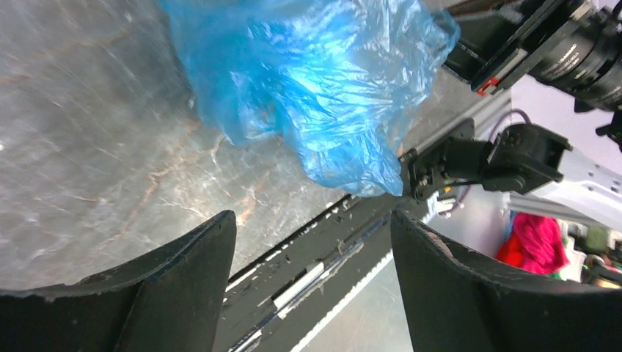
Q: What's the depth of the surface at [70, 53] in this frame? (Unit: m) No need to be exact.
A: Estimated at 0.18 m.
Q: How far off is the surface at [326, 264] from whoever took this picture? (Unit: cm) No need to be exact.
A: The surface at [326, 264] sits about 36 cm away.
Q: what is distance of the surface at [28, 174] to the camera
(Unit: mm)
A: 180 mm or so.
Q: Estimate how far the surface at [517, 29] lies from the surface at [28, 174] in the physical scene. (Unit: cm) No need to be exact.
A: I get 35 cm.
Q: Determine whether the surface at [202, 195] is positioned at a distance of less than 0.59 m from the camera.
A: yes
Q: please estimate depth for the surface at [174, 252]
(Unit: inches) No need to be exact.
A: Approximately 4 in.
